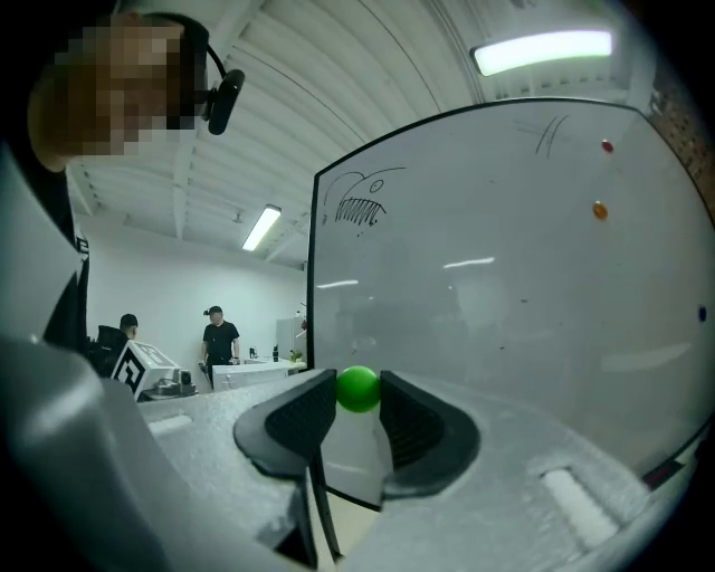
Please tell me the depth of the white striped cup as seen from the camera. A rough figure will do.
This image doesn't seem to have a white striped cup in it.
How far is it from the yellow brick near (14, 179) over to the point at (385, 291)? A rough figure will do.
This photo doesn't show any yellow brick.
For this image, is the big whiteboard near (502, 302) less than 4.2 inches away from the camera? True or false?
False
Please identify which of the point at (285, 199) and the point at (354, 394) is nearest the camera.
The point at (354, 394)
